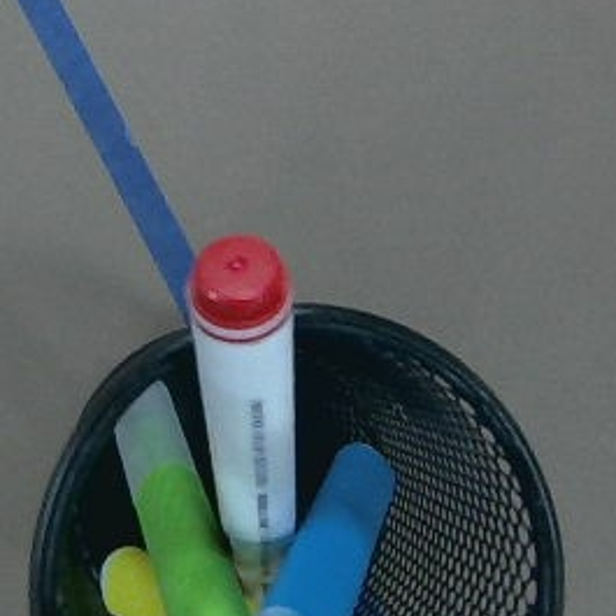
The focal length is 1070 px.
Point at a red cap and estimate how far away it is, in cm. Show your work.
Pixel: (238, 280)
Edges: (223, 240), (256, 337)
Span in the image = sqrt((256 - 223)^2 + (337 - 240)^2) = 102 px
True span ≈ 1.5 cm
Depth = focal length * true span / span in the image = 1070 * 1.5 / 102 = 15.7 cm
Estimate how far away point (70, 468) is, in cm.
18.0
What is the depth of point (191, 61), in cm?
28.8
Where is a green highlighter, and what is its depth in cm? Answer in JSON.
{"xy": [208, 612], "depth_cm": 18.8}
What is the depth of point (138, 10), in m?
0.29
